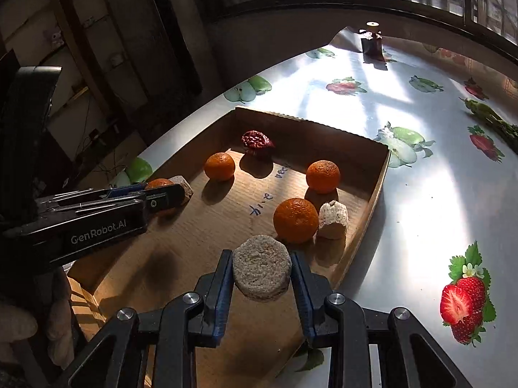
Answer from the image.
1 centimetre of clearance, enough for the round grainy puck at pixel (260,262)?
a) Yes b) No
b
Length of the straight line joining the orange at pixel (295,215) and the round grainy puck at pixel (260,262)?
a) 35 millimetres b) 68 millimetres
b
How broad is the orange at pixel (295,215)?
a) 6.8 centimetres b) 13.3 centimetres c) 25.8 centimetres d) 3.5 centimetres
d
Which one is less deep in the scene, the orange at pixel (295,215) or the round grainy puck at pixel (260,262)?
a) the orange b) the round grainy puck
b
